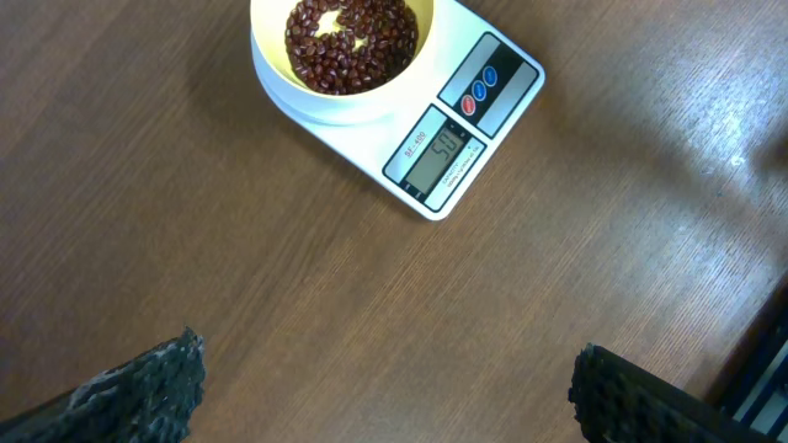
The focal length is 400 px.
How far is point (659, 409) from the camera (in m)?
0.070
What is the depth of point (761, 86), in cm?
32.7
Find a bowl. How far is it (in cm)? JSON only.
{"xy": [269, 23], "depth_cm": 26.9}
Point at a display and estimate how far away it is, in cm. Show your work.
Position in the image: (438, 155)
Endpoints: (415, 186), (455, 134)
Apparent size = sqrt((455 - 415)^2 + (186 - 134)^2) = 66 px
Physical size ≈ 5.1 cm
Distance = focal length * physical size / apparent size = 400 * 5.1 / 66 = 30.9 cm
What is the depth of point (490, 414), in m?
0.317
